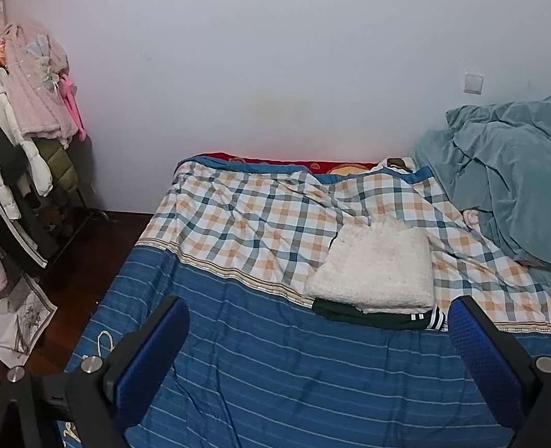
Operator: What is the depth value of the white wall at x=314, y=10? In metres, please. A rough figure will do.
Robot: Around 0.93 m.
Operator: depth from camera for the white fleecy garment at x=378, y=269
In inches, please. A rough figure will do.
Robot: Around 27 in.
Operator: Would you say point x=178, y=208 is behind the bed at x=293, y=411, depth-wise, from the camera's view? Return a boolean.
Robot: True
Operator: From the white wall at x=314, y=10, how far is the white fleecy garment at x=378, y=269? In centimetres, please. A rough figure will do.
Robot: Around 90 cm.
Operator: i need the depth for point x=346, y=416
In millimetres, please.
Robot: Around 545 mm.
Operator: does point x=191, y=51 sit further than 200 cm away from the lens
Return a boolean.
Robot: False
